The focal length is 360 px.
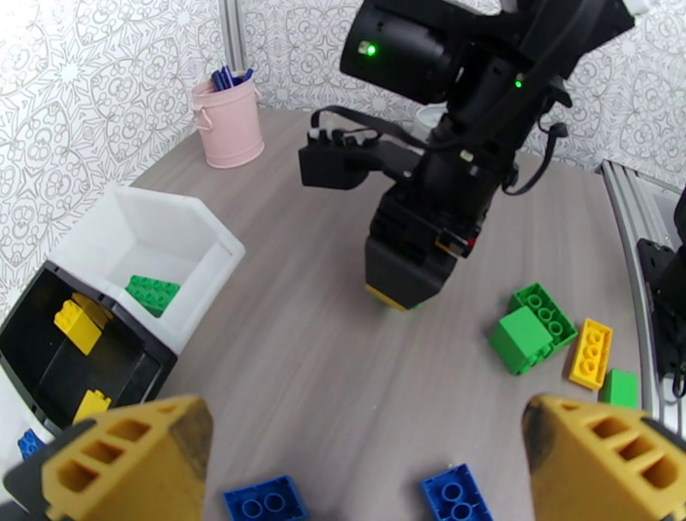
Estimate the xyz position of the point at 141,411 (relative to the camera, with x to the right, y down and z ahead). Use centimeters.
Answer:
(-5.6, 4.1, 7.0)

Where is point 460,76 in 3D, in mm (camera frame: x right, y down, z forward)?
(60, -103, 189)

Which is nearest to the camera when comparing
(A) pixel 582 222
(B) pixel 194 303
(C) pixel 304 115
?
(B) pixel 194 303

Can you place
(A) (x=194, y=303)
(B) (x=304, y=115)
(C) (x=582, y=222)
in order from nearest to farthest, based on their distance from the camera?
(A) (x=194, y=303) < (C) (x=582, y=222) < (B) (x=304, y=115)

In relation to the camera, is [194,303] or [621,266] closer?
[194,303]

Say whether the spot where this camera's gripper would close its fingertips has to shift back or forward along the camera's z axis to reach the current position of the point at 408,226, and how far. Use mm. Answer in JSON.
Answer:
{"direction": "forward", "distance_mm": 125}

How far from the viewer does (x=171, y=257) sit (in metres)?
0.350

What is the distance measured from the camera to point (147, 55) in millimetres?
437

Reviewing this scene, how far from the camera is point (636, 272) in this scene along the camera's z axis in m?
0.321

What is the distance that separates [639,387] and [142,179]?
688 millimetres

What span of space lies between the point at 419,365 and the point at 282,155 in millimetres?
354

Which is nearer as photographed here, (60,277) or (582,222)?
(60,277)

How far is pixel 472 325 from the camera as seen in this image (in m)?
0.292

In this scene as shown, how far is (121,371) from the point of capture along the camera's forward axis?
25.0 cm

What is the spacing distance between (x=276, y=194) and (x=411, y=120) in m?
0.319

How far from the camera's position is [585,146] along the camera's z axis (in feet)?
1.690

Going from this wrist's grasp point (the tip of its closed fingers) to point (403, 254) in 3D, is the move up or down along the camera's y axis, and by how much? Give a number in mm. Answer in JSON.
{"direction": "up", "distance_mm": 45}

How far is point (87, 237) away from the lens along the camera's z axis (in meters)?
0.291

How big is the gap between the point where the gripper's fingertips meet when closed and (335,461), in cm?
16.0

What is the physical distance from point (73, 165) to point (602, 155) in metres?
0.862

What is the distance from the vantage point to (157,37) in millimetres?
440

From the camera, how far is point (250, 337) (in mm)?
287

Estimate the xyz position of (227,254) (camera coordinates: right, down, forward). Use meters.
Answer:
(-0.119, 0.005, 0.306)

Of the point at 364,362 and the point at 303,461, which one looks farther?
the point at 364,362

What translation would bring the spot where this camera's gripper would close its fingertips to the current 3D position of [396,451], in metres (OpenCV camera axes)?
(0.023, 0.093, 0.129)

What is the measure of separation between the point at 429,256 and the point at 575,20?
0.556 feet

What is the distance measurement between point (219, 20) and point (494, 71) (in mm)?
633
